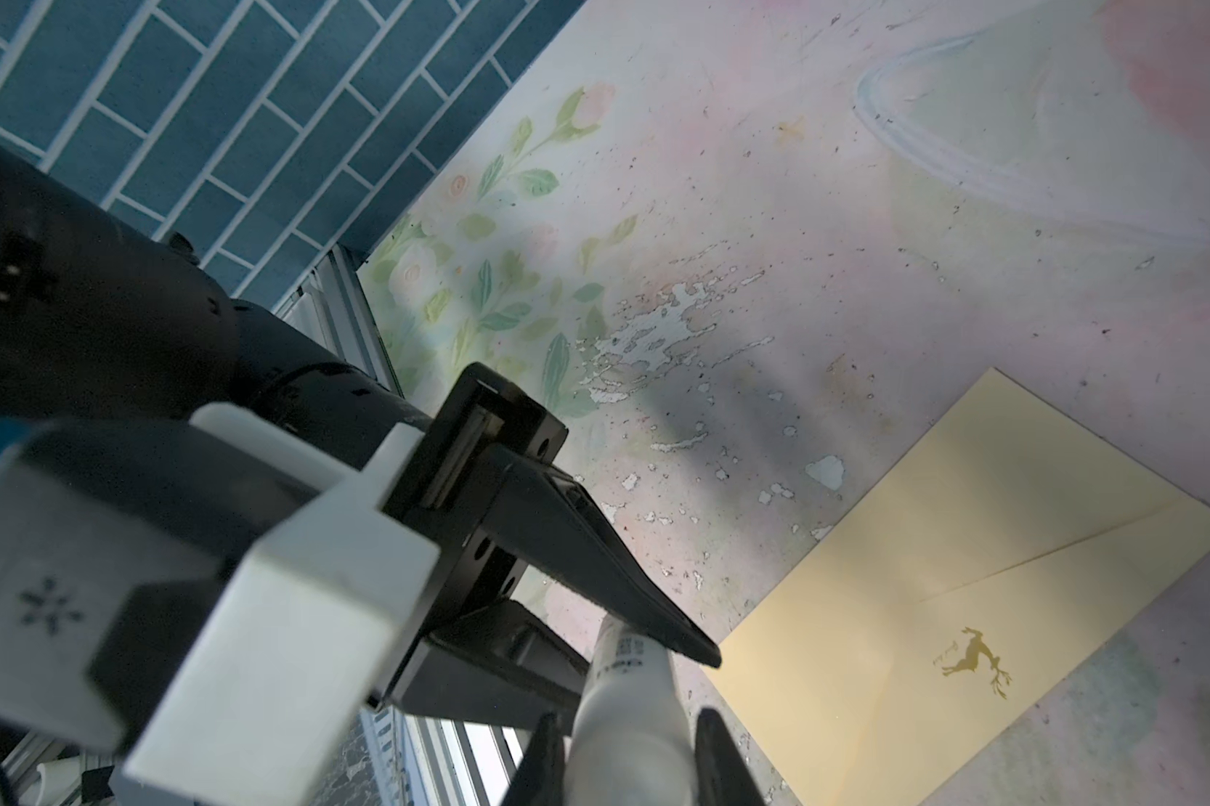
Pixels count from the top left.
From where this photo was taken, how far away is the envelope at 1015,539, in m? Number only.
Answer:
0.242
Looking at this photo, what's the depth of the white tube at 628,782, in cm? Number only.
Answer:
8.0
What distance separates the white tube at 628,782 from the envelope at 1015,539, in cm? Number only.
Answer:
25.1
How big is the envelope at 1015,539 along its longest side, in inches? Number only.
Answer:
8.8
